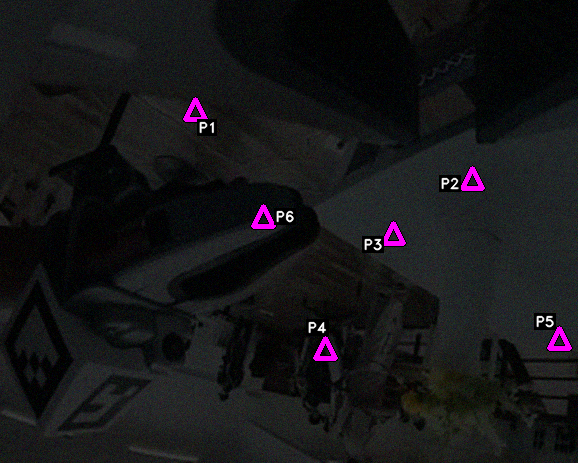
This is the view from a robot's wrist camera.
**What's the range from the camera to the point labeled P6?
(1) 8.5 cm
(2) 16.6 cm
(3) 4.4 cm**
2

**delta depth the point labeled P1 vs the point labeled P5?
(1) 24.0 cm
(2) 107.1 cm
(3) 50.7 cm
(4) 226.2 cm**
2

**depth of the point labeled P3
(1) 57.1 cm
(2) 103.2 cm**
1

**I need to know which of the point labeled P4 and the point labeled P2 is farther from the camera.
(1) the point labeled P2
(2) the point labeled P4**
2

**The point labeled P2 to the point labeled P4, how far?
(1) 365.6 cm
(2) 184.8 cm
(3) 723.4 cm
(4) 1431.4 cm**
1

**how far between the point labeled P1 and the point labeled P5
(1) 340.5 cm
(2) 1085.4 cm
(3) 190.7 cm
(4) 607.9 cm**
3

